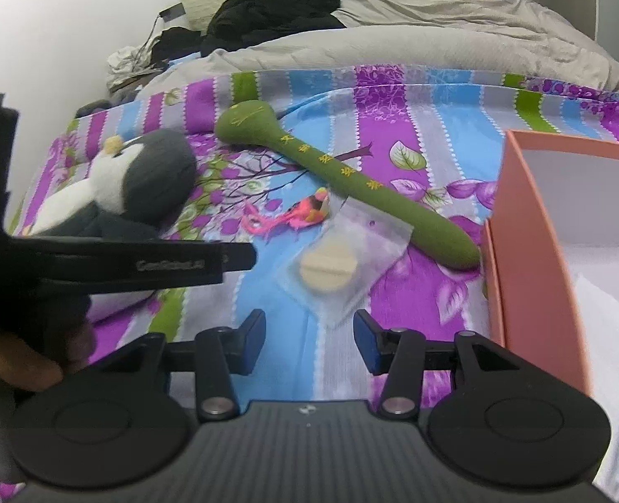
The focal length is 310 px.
Which is at less depth: pixel <128, 13> or pixel <281, 263>?
=> pixel <281, 263>
Relative to the camera, is pixel <377, 216> farther off than pixel <243, 65>?
=> No.
Give the depth of pixel <153, 258> relative to the camera. Use millimeters. Just the number.
=> 120
